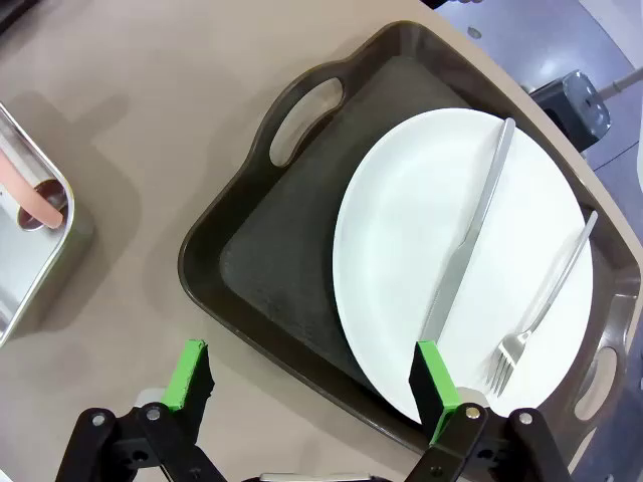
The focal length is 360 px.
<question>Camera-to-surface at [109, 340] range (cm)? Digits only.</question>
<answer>21.6</answer>
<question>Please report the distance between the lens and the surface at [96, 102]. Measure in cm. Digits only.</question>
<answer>23.1</answer>
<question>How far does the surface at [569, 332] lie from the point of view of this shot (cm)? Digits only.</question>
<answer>27.8</answer>
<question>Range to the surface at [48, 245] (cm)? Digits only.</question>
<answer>21.2</answer>
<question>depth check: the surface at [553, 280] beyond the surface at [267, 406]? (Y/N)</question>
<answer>Y</answer>
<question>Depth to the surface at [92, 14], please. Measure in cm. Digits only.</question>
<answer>23.6</answer>
